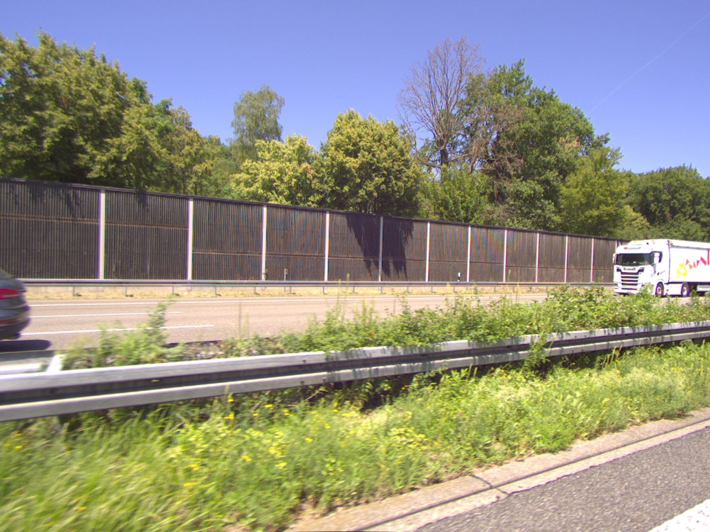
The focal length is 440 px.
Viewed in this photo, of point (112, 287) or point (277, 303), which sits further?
point (277, 303)

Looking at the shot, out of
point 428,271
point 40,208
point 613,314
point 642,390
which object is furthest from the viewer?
point 428,271

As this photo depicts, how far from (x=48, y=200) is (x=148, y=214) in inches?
163

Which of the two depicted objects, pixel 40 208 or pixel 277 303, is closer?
pixel 277 303

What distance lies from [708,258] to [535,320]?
3838 cm

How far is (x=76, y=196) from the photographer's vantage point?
65.6 ft

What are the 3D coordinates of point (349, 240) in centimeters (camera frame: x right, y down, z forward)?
(-35, -155, 2763)

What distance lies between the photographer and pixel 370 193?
27.3 metres

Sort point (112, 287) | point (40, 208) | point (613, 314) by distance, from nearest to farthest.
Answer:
point (613, 314) → point (112, 287) → point (40, 208)

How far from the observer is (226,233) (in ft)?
77.5

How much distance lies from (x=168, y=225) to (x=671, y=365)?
2143 centimetres

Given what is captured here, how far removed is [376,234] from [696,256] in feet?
81.8

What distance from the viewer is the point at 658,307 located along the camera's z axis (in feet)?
23.1

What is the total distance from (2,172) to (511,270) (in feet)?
111

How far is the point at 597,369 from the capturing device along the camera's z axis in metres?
6.12

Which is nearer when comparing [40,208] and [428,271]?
[40,208]

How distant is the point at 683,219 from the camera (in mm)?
78046

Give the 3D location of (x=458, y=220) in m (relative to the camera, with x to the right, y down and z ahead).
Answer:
(7.65, -3.25, 32.49)

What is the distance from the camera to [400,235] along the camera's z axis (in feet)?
97.6

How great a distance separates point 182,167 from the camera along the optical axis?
4374cm

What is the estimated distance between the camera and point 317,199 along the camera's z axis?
28.9 meters

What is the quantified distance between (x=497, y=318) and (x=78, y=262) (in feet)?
68.4

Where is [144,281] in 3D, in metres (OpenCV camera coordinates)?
(-3.47, 0.25, 7.17)
